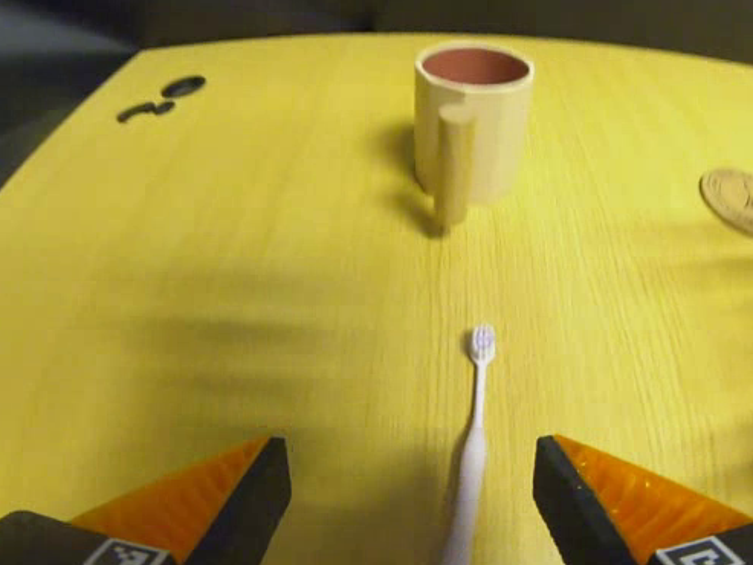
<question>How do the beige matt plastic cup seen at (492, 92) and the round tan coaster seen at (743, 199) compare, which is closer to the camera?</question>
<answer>the beige matt plastic cup</answer>
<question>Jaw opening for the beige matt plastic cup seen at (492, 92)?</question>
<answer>about 7.0 cm</answer>
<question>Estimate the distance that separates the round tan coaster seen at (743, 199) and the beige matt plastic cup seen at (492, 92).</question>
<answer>about 24.4 cm</answer>
